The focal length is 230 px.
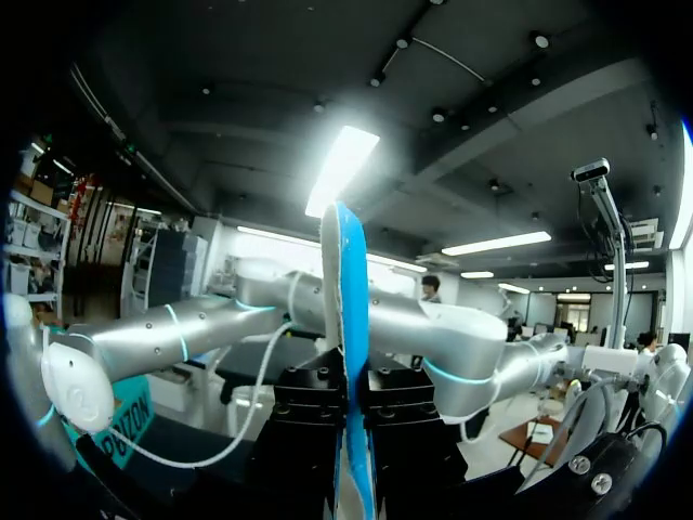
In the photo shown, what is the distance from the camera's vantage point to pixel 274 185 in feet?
12.936

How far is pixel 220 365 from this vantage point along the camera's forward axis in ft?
3.582

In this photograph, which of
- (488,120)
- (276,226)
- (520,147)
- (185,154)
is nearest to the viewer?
(488,120)

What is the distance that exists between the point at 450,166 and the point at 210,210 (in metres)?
5.114

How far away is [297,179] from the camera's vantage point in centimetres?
358.3

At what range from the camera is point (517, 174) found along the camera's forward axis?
2.225 m

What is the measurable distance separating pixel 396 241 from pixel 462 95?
13.133 ft

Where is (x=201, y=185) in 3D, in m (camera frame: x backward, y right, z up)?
(-3.995, -3.292, 1.751)

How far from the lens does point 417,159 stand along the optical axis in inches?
96.86

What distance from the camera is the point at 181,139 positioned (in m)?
2.577

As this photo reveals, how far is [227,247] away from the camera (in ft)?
16.291

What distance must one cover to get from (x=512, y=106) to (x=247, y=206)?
5.236 m

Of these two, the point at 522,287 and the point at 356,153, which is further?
the point at 522,287

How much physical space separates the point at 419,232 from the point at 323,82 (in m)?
3.714

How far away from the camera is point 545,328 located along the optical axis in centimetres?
343.6

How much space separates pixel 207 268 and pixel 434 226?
16.693ft

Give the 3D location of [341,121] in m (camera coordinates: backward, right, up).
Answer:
(-2.261, -0.126, 1.656)

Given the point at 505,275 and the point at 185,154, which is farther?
the point at 505,275

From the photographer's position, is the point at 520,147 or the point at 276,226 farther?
the point at 276,226

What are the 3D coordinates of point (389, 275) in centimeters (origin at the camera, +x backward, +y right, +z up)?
(-540.2, 87.2, -23.3)

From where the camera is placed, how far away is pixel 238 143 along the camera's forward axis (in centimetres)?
277.3

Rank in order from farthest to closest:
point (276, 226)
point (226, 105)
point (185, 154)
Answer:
point (276, 226) > point (185, 154) > point (226, 105)

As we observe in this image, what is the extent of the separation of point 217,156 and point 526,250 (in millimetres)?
6670
